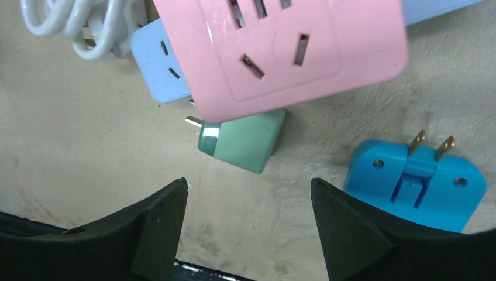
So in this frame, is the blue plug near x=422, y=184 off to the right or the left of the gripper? right
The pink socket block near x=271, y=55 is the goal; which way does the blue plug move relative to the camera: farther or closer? closer
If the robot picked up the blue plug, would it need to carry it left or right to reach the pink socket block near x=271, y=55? left
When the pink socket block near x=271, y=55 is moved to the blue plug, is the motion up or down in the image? down
